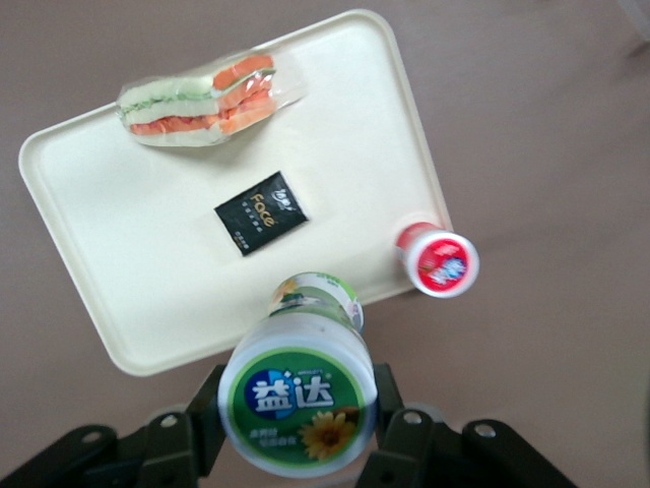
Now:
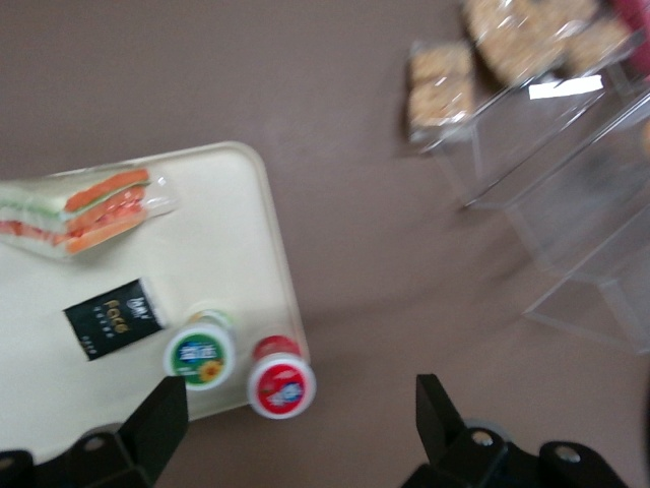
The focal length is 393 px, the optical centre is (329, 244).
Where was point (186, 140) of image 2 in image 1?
[306, 18]
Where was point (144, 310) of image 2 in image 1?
[288, 202]
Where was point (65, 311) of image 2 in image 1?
[215, 210]
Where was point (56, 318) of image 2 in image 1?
[207, 219]
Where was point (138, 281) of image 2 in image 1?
[279, 173]
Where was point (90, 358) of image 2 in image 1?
[244, 253]
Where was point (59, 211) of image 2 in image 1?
[208, 89]
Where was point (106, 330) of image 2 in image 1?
[255, 225]
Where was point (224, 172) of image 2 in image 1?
[350, 47]
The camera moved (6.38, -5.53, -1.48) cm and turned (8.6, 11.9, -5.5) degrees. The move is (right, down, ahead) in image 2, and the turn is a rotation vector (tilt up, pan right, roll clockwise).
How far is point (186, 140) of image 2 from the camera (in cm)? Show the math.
Same point in image 1: (306, 18)
Lens distortion: small
Without the rotation = (306, 18) rotated by (-8.6, -11.9, 5.5) degrees = (245, 81)
Shift in x = 245 - 186 = 59 px
Pixels from centre = 245 - 329 = -84 px
Depth = (focal length * move right - pixels from centre * move ahead) / shift = (393 * 6.38 - (-84) * (-1.48)) / 59 = (2507.34 - 124.32) / 59 = 2383.02 / 59 = 40.4 cm
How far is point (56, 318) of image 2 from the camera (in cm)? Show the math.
Same point in image 1: (207, 219)
Lens distortion: small
Without the rotation = (207, 219) rotated by (-8.6, -11.9, 5.5) degrees = (110, 262)
Shift in y = 262 - 318 = -56 px
Pixels from centre = 262 - 244 = 18 px
Depth = (focal length * move down - pixels from centre * move ahead) / shift = (393 * (-5.53) - 18 * (-1.48)) / (-56) = (-2173.29 - (-26.64)) / (-56) = -2146.65 / (-56) = 38.3 cm
